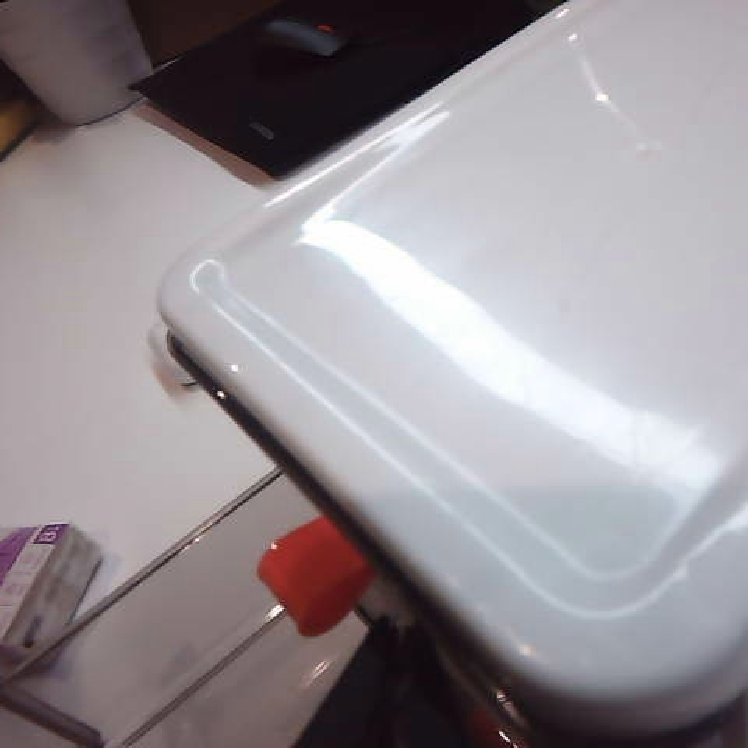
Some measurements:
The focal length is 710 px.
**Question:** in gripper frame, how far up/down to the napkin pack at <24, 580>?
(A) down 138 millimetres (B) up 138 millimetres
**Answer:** A

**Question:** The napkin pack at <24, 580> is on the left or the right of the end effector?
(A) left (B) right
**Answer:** A

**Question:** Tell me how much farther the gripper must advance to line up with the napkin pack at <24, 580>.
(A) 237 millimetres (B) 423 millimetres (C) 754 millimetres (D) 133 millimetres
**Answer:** D

